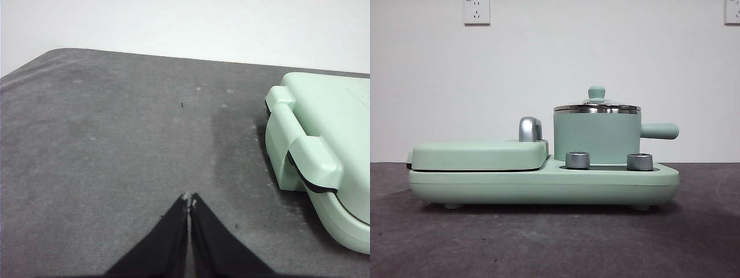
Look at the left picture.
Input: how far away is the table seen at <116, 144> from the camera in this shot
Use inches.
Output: 13.6 in
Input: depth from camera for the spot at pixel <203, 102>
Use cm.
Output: 47.3 cm
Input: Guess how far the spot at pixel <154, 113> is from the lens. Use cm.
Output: 42.5 cm
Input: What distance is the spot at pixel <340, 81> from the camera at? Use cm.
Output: 35.7 cm
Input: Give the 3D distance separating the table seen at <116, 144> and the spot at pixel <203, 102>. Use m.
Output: 0.190 m
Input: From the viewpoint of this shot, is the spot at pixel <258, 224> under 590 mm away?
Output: yep
